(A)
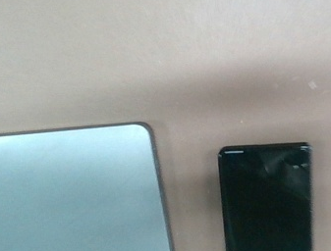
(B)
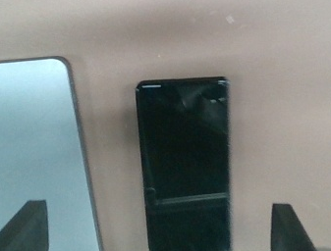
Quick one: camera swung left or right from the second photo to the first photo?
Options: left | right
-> left
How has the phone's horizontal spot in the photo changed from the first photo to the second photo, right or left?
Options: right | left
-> left
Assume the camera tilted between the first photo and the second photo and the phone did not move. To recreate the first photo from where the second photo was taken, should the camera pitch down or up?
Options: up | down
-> up
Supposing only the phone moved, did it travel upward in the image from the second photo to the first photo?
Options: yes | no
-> no
